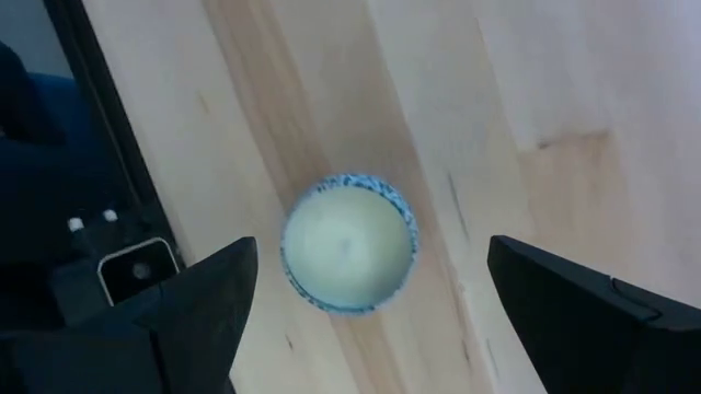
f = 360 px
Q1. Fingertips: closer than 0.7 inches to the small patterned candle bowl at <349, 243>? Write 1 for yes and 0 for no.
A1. 0

